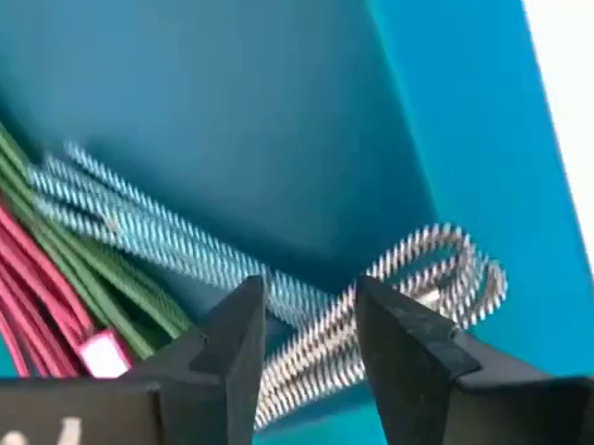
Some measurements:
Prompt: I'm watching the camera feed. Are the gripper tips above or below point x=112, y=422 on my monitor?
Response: Above.

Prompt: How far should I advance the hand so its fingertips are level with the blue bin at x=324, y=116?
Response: 4.5 cm.

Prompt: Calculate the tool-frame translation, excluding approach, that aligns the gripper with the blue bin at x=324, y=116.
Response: Right 0.6 cm, up 4.0 cm.

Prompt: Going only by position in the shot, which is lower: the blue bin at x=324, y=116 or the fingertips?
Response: The fingertips.

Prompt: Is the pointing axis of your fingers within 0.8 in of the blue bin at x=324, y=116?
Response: Nope.

